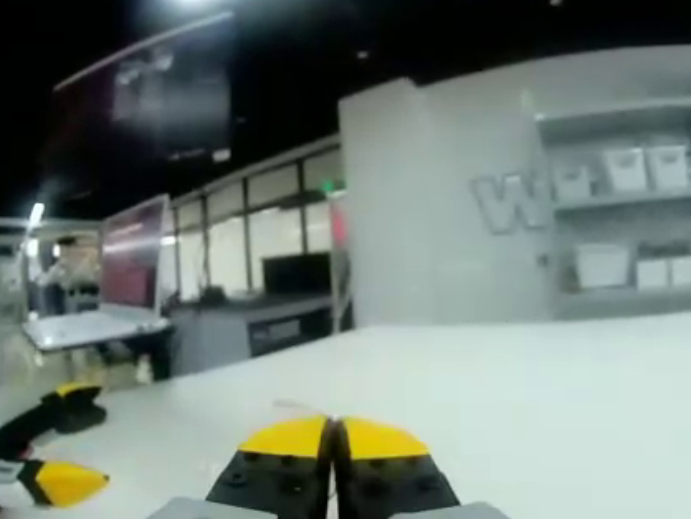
[request] For this image, determine the depth of the spot at column 566, row 68. [centimetres]
[reply] 223
[request] Tell me the distance from the camera to the spot at column 323, row 176. [centimetres]
[reply] 399
[request] the depth at the spot at column 407, row 116 (centimetres)?
[reply] 288
[request] Find how much deeper the spot at column 374, row 313 is than the spot at column 159, row 419 in this image. [centimetres]
[reply] 253
[request] I'd like the distance from the camera to the spot at column 369, row 392. [centimetres]
[reply] 57
